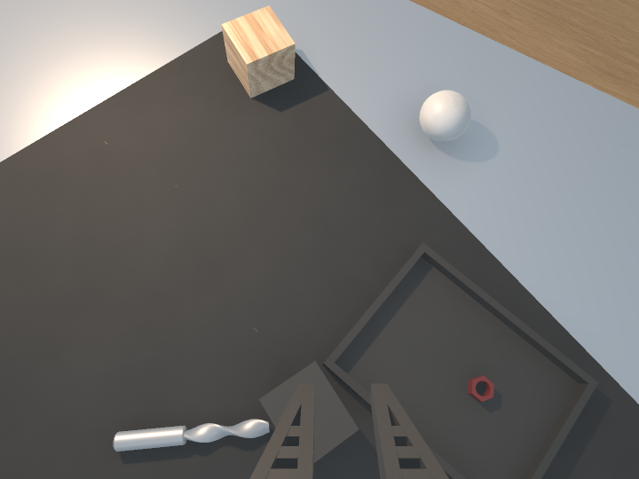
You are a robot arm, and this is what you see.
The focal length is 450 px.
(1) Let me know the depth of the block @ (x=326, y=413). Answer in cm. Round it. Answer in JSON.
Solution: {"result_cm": 27}
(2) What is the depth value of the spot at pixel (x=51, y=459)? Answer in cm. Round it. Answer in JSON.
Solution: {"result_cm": 31}
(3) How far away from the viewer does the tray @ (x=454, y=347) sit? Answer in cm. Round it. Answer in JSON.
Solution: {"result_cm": 34}
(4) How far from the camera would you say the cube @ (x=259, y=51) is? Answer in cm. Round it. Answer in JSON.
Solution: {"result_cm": 37}
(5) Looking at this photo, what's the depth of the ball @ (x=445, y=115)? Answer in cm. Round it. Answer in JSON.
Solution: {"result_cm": 37}
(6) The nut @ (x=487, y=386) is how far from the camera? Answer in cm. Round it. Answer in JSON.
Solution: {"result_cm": 33}
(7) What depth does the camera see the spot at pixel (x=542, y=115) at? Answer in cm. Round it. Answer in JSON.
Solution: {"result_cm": 42}
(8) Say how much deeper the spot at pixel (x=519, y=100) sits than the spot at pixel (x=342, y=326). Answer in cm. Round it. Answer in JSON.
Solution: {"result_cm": 8}
